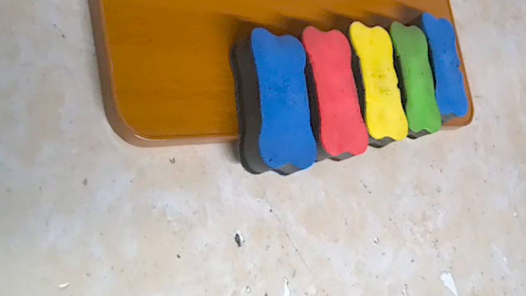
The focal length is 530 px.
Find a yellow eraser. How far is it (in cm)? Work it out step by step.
Position in the image: (372, 42)
Endpoints: (368, 26), (389, 141)
Span in pixels = sqrt((389 - 368)**2 + (141 - 26)**2) = 117 px
Real span ~ 6.9 cm
Distance from the camera = focal length * real span / span in pixels = 530 * 6.9 / 117 = 31.3 cm
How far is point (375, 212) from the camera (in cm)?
34.9
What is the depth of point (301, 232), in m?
0.308
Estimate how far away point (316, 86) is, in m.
0.296
